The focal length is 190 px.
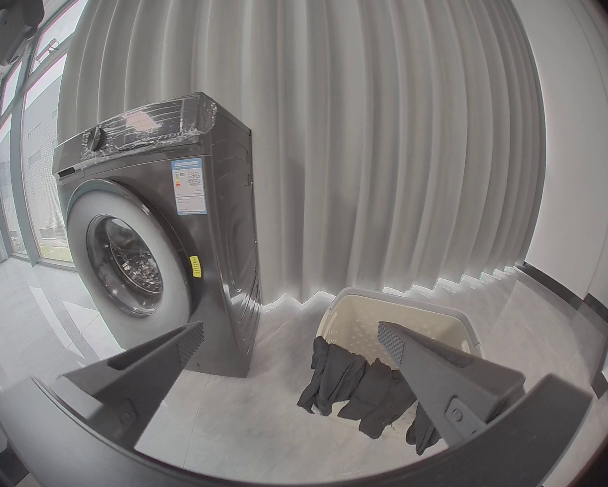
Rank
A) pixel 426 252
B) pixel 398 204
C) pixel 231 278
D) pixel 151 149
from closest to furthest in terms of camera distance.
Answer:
pixel 151 149
pixel 231 278
pixel 398 204
pixel 426 252

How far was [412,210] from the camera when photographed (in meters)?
0.873

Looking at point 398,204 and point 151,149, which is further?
point 398,204

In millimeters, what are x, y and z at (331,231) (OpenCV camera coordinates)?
(132, -55, 909)

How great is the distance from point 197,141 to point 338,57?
75.6 centimetres

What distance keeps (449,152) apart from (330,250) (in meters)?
0.796

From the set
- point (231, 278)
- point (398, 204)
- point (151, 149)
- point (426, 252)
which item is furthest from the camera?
point (426, 252)

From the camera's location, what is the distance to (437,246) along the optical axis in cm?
95.0

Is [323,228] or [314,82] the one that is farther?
[323,228]

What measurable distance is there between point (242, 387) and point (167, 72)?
131.2 cm

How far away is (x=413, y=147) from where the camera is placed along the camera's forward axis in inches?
29.62

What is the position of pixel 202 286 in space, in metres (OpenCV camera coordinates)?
(-0.237, 0.105, 0.405)

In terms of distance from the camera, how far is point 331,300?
102.4 cm

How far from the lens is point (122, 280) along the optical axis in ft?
1.509

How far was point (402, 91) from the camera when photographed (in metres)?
0.600

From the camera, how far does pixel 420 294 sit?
1027 millimetres

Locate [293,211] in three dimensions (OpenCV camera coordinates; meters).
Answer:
(-0.045, -0.140, 0.821)

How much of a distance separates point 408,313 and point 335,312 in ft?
0.714

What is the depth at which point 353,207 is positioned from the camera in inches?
31.74

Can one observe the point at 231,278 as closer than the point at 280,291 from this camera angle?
Yes

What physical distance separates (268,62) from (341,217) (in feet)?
2.402

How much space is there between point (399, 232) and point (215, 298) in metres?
0.858

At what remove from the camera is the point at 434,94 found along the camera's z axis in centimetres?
61.1
